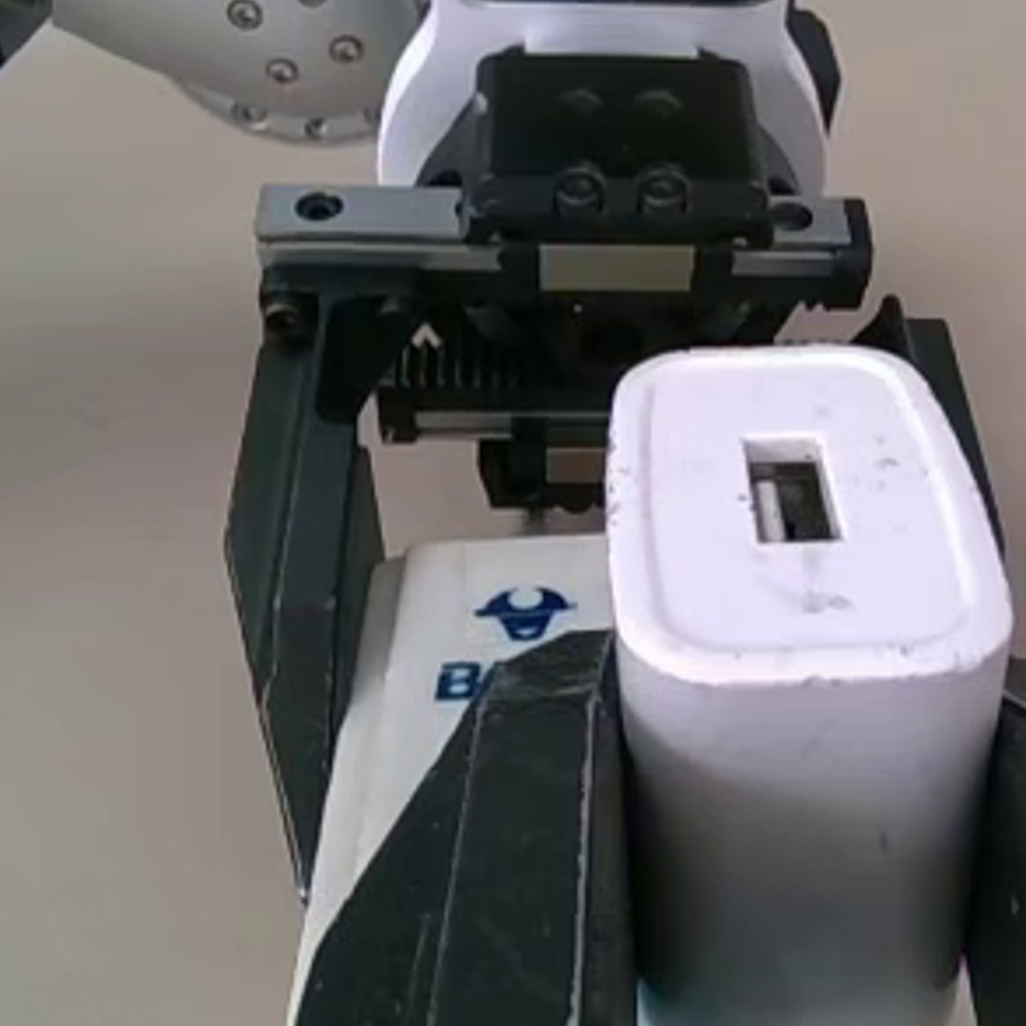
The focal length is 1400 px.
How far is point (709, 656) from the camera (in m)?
0.077
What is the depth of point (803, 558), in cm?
8.4
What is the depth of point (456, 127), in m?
0.180
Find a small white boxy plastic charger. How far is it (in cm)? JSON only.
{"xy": [807, 765], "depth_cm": 7.9}
